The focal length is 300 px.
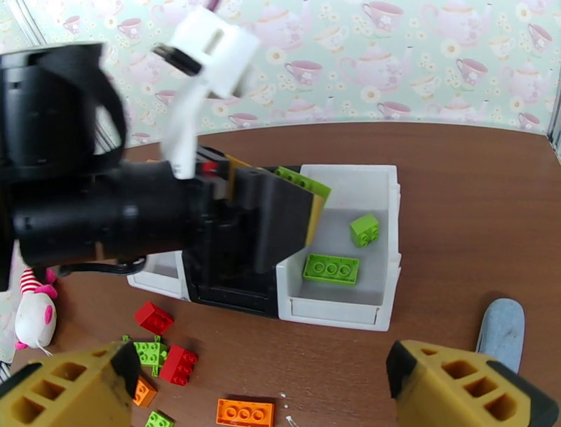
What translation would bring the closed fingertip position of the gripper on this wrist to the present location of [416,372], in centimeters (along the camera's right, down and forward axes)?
(4.2, -0.1, -1.8)

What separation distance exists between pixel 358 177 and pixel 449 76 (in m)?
0.295

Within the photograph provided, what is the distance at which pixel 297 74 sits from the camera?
49.7cm

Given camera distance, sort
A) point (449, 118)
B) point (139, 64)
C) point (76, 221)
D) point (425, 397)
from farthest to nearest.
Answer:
point (139, 64) > point (449, 118) > point (76, 221) > point (425, 397)

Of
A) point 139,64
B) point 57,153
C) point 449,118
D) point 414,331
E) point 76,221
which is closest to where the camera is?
point 57,153

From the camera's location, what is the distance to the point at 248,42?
14.7 centimetres

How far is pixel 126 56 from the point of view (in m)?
0.522

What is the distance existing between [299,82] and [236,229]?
441mm

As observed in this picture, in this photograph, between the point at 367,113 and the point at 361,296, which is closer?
the point at 361,296

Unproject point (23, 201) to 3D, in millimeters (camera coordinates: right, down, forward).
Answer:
(-123, -8, 104)

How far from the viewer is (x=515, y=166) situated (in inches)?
13.55

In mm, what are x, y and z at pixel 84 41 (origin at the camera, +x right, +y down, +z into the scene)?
(-448, -423, 489)

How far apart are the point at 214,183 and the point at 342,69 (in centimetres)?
42.9

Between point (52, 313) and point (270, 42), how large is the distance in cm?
63.3

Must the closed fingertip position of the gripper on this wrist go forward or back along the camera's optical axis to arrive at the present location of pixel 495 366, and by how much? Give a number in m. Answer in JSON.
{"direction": "back", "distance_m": 0.034}

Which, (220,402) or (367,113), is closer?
(220,402)

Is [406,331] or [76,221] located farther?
[406,331]

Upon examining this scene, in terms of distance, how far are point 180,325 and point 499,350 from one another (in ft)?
1.294

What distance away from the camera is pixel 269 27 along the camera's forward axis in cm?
42.8

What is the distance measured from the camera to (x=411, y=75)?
427 millimetres

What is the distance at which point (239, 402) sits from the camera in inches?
10.87

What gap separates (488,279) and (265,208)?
303 mm

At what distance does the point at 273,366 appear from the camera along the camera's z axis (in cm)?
30.4

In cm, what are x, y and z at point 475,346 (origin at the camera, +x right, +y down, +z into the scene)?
(22.8, 14.3, 23.7)

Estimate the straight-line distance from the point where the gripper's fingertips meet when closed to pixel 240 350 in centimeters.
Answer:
26.4

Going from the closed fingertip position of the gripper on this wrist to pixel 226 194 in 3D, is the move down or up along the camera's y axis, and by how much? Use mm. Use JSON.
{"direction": "up", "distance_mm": 62}

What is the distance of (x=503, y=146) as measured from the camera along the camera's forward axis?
374 millimetres
